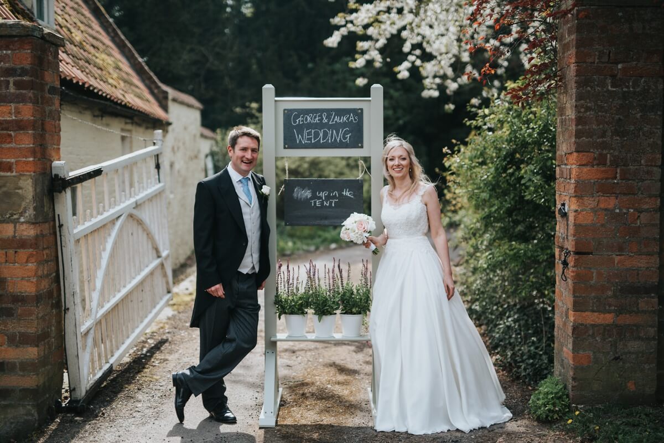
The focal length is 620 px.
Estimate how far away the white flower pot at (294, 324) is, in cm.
493.0
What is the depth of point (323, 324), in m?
4.914
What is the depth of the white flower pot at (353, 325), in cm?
491.4
